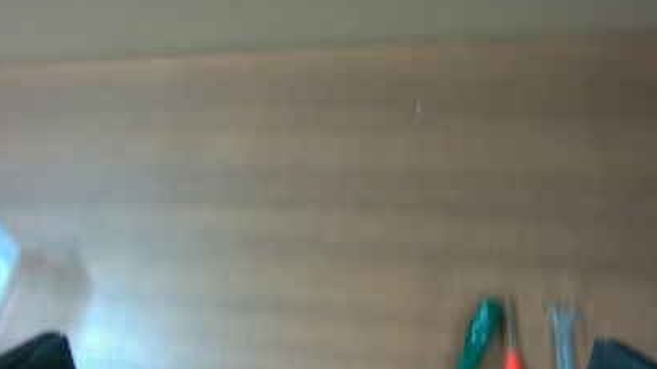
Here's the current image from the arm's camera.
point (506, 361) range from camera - 0.36 m
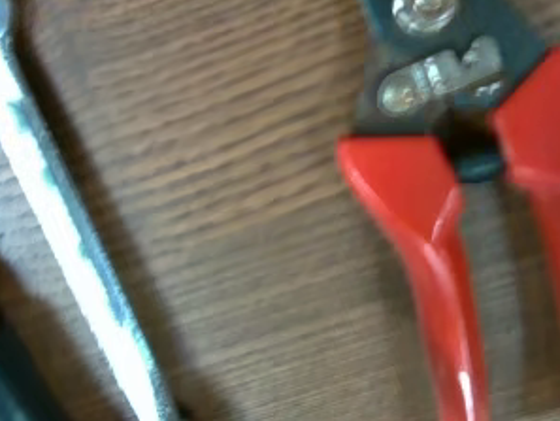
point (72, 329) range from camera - 0.16 m
